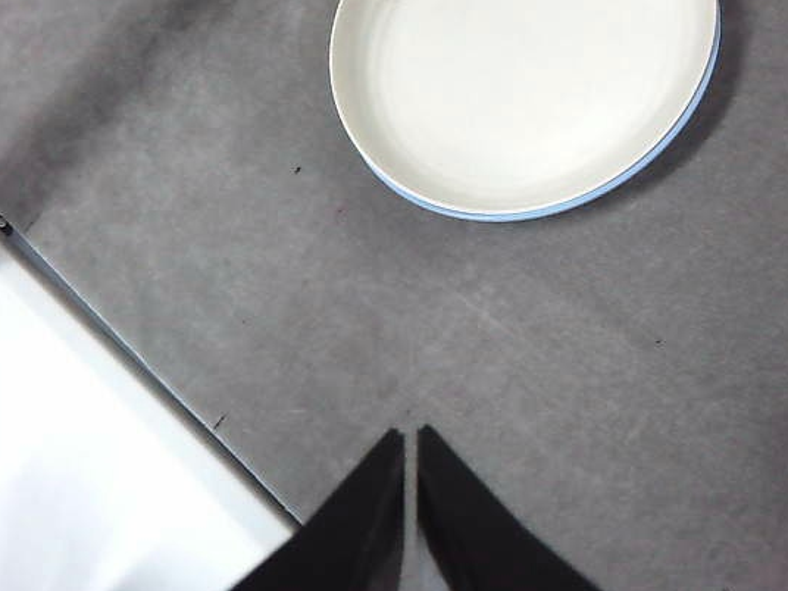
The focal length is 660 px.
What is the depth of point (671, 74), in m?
0.333
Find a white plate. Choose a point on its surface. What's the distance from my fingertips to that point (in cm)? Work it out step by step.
Where the fingertips would meet: pixel (412, 449), depth ~ 12.3 cm
White plate: pixel (522, 66), depth ~ 36.8 cm
Ahead = object depth - fingertip depth = 36.8 - 12.3 = 24.5 cm
Right of the fingertips ~ 6.3 cm
Down from the fingertips ~ -15.4 cm
Straight-line distance = sqrt(ahead**2 + right**2 + down**2) = sqrt(24.5**2 + 6.3**2 + (-15.4)**2) = 29.6 cm
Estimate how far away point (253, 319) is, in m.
0.390
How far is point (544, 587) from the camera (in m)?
0.073
